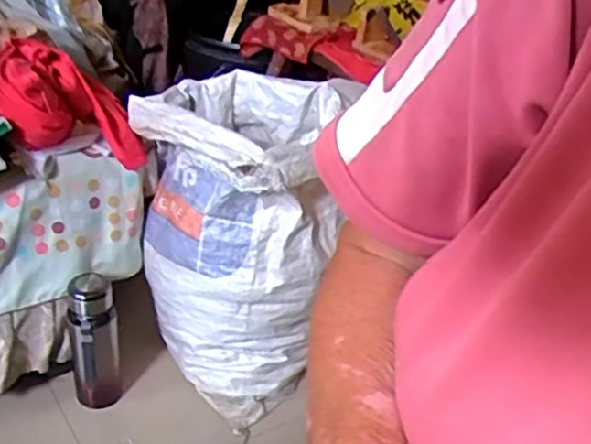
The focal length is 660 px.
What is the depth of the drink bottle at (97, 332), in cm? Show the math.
Opposite edges: (88, 273), (101, 408)
Actual span ≈ 20.7 cm
Span in pixels = √((101 - 88)² + (408 - 273)²) = 136 px
Depth = focal length · actual span / span in pixels = 660 · 20.7 / 136 = 100.5 cm
